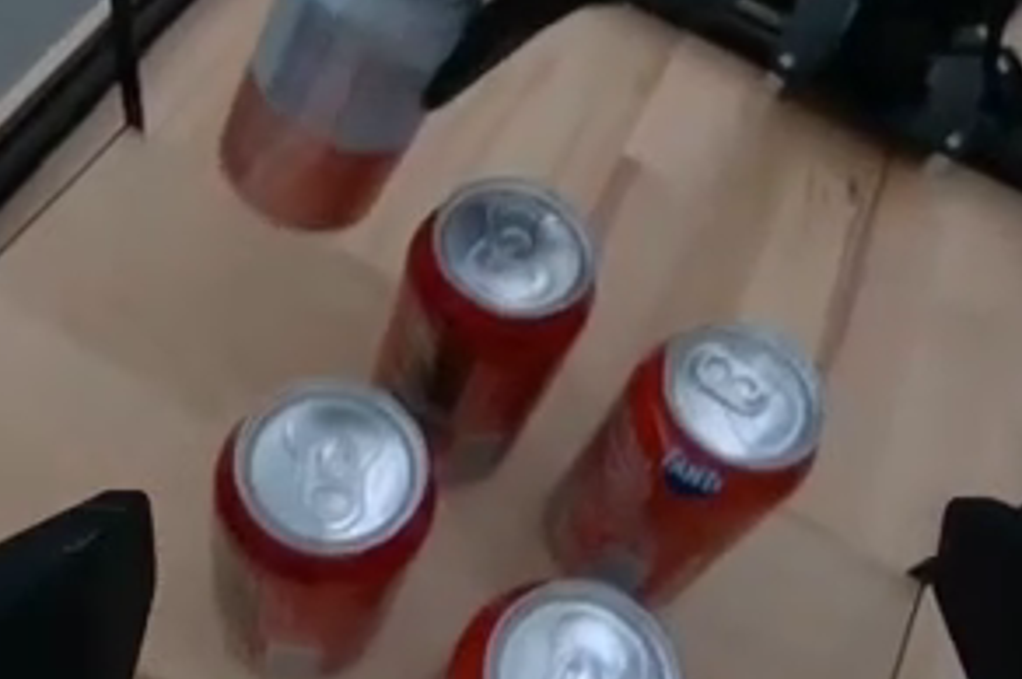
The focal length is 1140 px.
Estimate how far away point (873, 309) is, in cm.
61.4
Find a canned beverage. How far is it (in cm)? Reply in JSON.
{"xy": [344, 50], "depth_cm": 36.2}
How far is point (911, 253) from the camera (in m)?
0.642
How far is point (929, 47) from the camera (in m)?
0.646
